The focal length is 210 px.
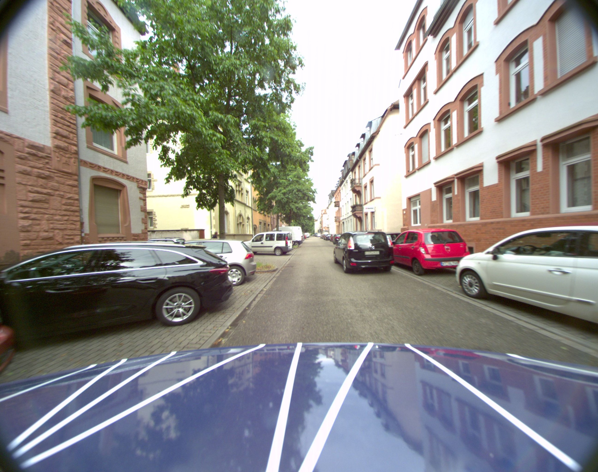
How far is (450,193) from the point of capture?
11024 mm

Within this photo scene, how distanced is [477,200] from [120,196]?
15.7 m

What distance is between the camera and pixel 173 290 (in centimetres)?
349

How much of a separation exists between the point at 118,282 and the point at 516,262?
7046mm

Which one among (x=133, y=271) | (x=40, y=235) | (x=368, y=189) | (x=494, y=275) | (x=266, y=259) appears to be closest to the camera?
(x=494, y=275)

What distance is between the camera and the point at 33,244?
6050 mm

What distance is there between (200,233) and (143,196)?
17.6 ft

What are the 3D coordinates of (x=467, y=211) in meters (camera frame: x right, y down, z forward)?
(7.44, -1.19, 9.36)

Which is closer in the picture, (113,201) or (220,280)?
(220,280)

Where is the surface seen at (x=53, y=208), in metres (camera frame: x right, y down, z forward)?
(-7.70, -0.92, 6.55)

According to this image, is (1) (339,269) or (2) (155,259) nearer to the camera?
(2) (155,259)

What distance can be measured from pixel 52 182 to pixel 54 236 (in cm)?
166

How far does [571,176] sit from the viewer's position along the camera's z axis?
5847mm

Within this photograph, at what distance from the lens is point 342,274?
28.1ft

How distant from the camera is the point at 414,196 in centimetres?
1370

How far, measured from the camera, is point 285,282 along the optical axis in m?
7.61

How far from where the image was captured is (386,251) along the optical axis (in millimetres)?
6859

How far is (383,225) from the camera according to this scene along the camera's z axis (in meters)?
21.6

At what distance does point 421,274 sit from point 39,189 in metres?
11.8

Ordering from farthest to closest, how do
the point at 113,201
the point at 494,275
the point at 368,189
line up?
the point at 368,189 → the point at 113,201 → the point at 494,275

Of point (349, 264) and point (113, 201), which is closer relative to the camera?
point (349, 264)

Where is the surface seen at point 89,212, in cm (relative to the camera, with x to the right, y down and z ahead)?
(-788, -96, 784)

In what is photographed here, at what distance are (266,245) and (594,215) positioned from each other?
14.5 metres
